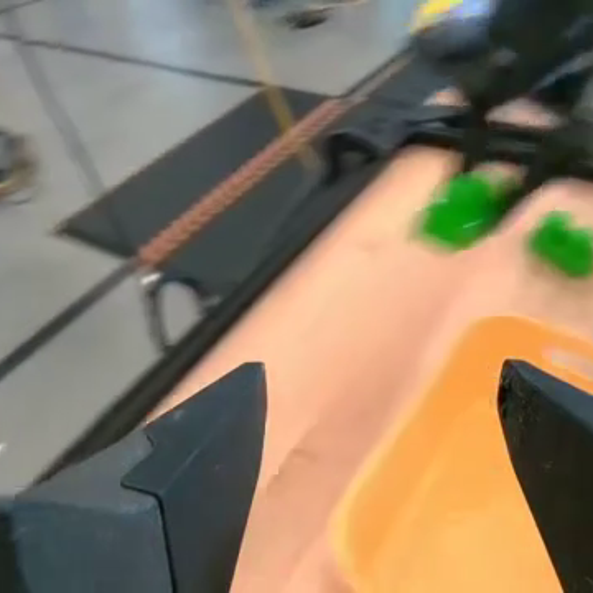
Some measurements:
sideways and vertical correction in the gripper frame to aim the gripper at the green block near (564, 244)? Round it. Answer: Shift 20 cm to the right and 6 cm down.
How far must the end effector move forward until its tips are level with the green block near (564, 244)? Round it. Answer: It's 39 cm.
